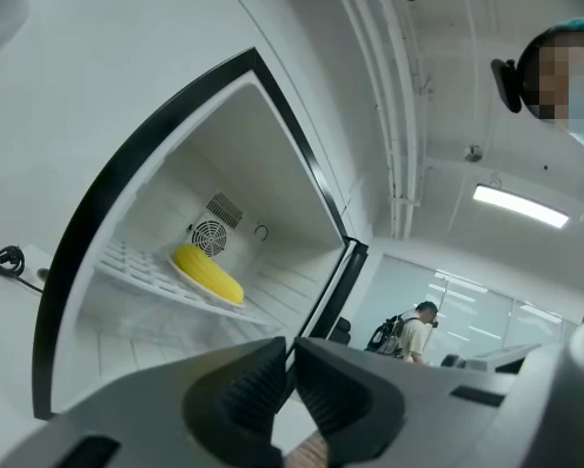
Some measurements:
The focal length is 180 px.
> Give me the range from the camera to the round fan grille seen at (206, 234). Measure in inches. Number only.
13.9
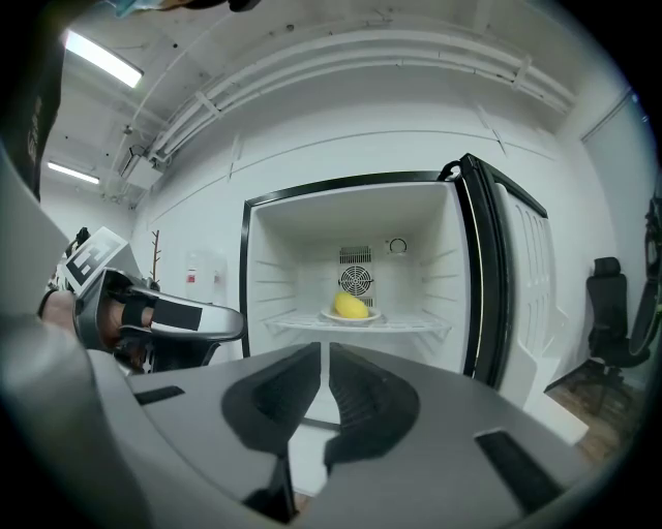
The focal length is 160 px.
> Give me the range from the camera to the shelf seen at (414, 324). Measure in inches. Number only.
9.8
